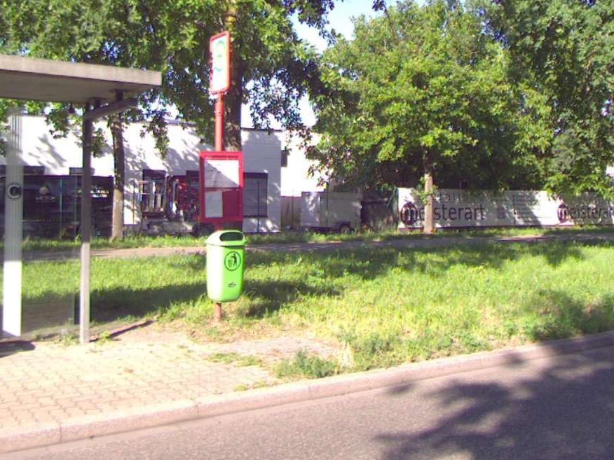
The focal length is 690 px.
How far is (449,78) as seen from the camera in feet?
79.5

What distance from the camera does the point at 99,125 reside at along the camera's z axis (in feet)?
76.5

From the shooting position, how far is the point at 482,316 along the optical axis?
8.51 meters

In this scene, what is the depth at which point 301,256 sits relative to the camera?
14077 millimetres

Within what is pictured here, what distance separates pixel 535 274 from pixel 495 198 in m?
21.0

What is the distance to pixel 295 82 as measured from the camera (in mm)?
11553

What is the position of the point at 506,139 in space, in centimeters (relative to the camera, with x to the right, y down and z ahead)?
(852, -378, 3057)

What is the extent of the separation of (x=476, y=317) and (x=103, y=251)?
8.99 m

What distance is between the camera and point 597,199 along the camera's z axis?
36863mm

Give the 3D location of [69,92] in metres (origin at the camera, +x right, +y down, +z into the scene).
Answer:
(-2.24, -1.25, 6.28)

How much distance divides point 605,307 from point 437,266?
15.5ft

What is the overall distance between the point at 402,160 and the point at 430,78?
6.36m

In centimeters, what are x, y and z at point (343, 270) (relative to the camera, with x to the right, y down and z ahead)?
(60, 66, 1213)

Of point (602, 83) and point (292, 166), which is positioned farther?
point (292, 166)

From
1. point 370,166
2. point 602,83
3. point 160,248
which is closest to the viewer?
point 602,83

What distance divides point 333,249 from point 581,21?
6.58 m

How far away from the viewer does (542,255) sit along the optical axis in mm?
15099

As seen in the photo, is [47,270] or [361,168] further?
[361,168]

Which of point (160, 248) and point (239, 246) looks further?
point (160, 248)

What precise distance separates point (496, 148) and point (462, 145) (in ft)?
5.66

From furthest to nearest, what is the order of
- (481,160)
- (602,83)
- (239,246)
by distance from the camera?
1. (481,160)
2. (602,83)
3. (239,246)

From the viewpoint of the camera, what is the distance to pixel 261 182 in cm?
3087

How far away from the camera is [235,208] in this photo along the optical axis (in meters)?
7.60
